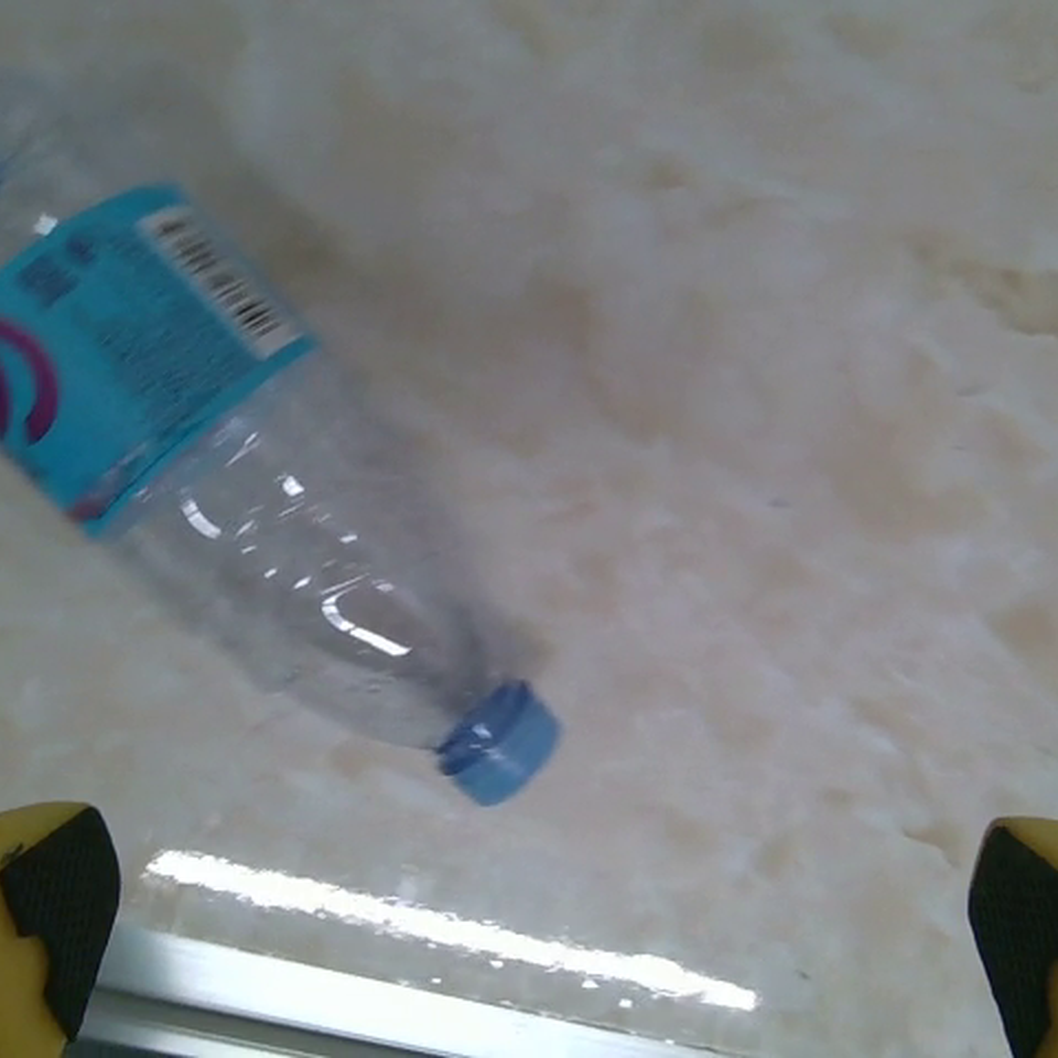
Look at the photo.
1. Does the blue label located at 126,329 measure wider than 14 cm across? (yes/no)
no
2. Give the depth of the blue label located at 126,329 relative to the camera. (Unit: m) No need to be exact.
The blue label located at 126,329 has a depth from the camera of 0.17 m.
